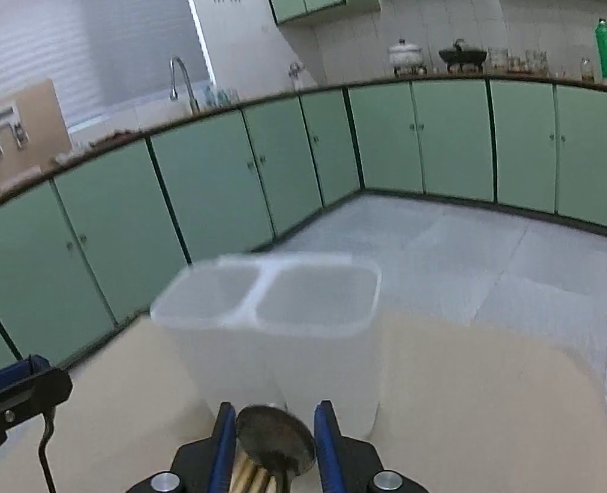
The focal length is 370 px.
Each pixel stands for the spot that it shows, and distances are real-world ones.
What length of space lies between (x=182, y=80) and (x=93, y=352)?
1.60 m

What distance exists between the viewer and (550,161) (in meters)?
1.57

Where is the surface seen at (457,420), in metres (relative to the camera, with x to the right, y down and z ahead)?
(0.121, 0.127, 0.242)

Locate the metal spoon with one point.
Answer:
(278, 442)

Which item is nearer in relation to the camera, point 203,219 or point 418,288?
point 418,288

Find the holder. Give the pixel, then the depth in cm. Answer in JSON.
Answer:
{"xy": [275, 328], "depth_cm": 19.7}

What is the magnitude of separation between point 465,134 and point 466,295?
1.07m

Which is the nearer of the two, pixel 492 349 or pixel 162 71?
pixel 492 349

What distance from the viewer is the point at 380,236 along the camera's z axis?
1.85 m

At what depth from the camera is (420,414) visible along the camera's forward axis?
256 millimetres

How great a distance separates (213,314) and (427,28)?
2670 mm

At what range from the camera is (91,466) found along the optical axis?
0.25 meters

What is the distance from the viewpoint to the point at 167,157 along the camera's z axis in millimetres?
1474

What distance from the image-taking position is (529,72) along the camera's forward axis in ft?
5.01

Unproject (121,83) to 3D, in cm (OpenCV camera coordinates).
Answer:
(-97.9, -96.8, 175.6)

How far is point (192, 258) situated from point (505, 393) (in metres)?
1.54

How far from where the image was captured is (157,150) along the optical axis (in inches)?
56.64

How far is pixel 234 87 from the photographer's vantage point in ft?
7.53

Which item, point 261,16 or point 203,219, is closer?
point 203,219
